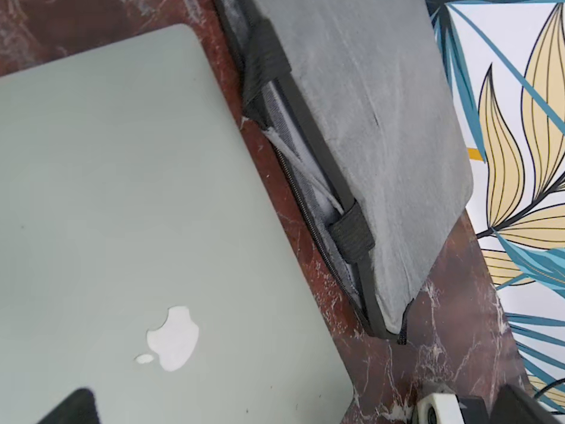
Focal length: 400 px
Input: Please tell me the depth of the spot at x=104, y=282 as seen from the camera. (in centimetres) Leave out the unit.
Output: 21
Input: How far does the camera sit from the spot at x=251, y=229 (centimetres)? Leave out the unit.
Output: 28
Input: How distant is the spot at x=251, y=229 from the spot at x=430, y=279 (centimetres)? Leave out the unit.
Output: 30
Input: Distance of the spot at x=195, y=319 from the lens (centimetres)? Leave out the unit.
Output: 25
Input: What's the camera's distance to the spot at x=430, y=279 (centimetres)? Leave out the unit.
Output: 50
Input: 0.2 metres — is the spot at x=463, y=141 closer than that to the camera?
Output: nope
